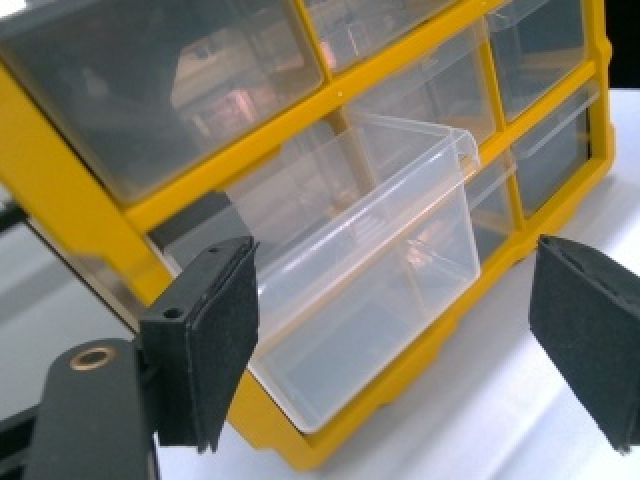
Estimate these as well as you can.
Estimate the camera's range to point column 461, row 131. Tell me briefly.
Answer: About 16.7 centimetres from the camera.
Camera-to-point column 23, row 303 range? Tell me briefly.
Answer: Approximately 125.9 centimetres.
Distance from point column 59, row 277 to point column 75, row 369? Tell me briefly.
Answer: It comes to 142.1 centimetres.
